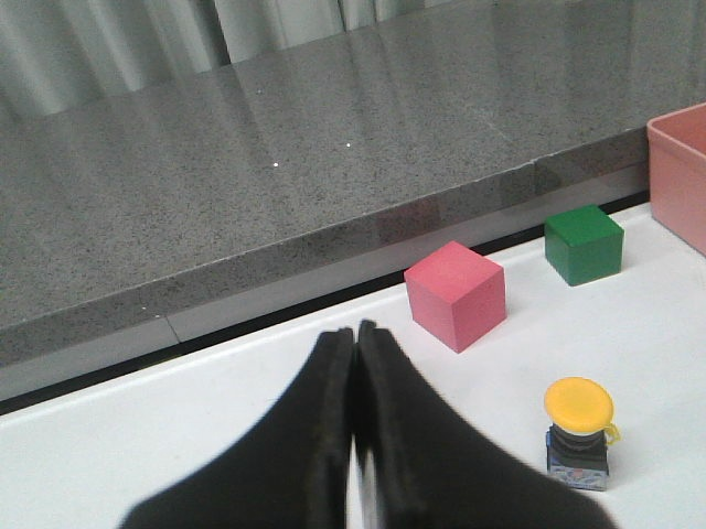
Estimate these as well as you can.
If the yellow cap located at (579, 407) were pushed to the right in the image, would it end up nearer the photo's centre?
No.
To put the yellow cap located at (579, 407) on the opposite side of the pink cube located at (455, 285) in the camera's view, should it be moved left or right?
Left.
If this image were projected onto a thin screen and watched from in front of the screen, would the pink cube located at (455, 285) appear to the right or left of the green cube located at (581, 237)?
Left.
If a portrait-mode effect kept the foreground crisp and blurred the background, which of the green cube located at (581, 237) or the yellow cap located at (579, 407) would end up sharper?
The yellow cap.
At the same range, which of the pink cube located at (455, 285) or the yellow cap located at (579, 407) would return fewer points to a depth camera?
The yellow cap.
Were both items moved onto the same ray from the camera without changing their distances, which would be the occluded one, the green cube located at (581, 237) or the yellow cap located at (579, 407)?
The green cube.
